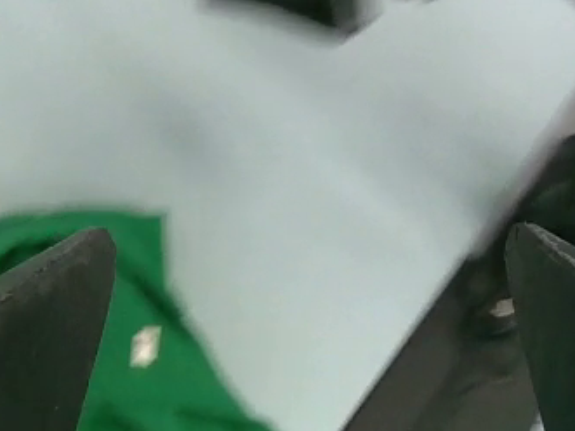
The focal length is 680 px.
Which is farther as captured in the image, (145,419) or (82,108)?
(82,108)

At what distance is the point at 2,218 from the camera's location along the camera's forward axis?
0.467 m

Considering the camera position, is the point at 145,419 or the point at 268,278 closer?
the point at 145,419

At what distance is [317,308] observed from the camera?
504mm

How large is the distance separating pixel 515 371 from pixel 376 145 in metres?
0.209

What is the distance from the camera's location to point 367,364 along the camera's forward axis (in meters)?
0.499

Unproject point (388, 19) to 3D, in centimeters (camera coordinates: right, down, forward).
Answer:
(9.3, -18.0, 60.8)

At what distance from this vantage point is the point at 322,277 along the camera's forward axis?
0.512m

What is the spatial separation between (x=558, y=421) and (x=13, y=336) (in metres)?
0.092

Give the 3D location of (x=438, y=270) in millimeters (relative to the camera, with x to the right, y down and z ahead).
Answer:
(120, 43, 539)

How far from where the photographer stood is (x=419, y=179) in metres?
0.561

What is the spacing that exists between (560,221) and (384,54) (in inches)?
8.41

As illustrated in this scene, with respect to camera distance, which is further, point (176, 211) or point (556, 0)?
point (556, 0)

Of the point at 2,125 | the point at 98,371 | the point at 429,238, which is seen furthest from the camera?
the point at 429,238

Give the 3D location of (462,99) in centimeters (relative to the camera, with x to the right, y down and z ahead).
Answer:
(15.9, -10.4, 60.0)

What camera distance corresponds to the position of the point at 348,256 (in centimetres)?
52.3

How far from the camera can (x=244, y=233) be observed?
0.507 meters

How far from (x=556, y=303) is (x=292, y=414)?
14.84 inches

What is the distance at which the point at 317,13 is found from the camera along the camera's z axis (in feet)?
0.825

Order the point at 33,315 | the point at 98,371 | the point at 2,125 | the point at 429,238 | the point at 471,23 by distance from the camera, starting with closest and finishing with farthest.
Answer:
the point at 33,315, the point at 98,371, the point at 2,125, the point at 429,238, the point at 471,23

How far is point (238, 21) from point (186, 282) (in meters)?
0.227

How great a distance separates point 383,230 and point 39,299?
439 millimetres

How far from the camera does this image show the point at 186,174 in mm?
510
